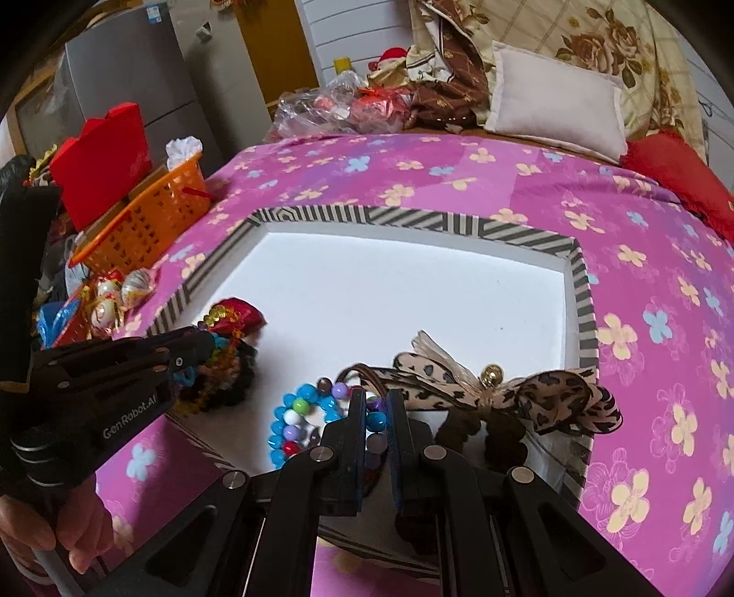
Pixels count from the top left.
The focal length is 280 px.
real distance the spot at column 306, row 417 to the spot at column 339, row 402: 2.5 cm
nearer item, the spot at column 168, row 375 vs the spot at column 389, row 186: the spot at column 168, row 375
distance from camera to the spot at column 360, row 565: 10.7 cm
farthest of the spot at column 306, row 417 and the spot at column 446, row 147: the spot at column 446, row 147
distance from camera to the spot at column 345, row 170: 40.7 cm
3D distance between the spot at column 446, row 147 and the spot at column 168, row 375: 51.6 cm
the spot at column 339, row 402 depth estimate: 15.4 cm
